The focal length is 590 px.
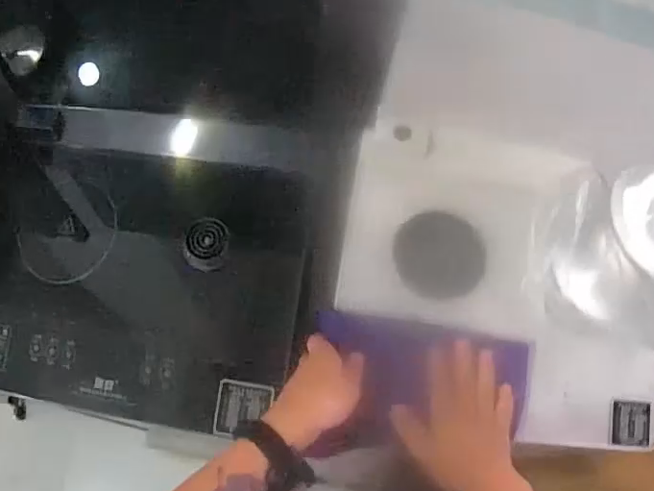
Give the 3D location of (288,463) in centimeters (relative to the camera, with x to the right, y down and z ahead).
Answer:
(-3.5, 17.7, 46.1)

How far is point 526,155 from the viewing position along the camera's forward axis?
2.047 feet

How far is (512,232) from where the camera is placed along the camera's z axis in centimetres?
63.2

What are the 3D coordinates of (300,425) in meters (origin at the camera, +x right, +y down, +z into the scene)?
(-0.025, 0.152, 0.488)

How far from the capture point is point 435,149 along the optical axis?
0.63 meters

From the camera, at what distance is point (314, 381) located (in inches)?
21.12

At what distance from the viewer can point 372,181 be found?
24.94 inches

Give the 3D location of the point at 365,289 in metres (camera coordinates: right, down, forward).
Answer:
(0.040, 0.046, 0.619)

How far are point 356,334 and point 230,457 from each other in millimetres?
207

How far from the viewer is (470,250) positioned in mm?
631

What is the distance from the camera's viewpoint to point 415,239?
0.63 meters

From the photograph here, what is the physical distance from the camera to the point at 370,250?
0.63 metres

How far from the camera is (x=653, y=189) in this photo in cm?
46.8
